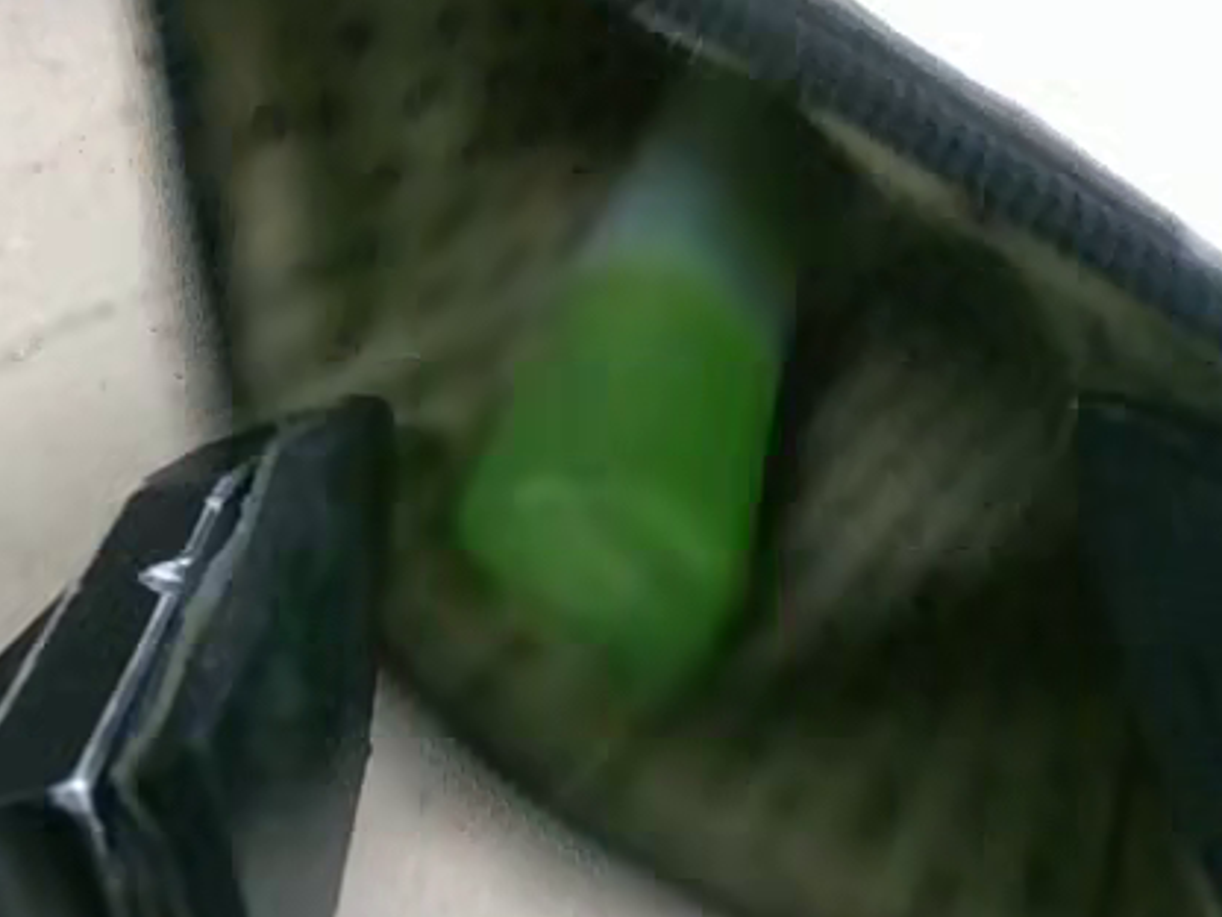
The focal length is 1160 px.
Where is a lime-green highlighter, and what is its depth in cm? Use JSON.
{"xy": [612, 492], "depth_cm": 9.6}
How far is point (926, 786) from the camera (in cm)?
9.9
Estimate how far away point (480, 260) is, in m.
0.115
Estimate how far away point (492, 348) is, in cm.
11.3
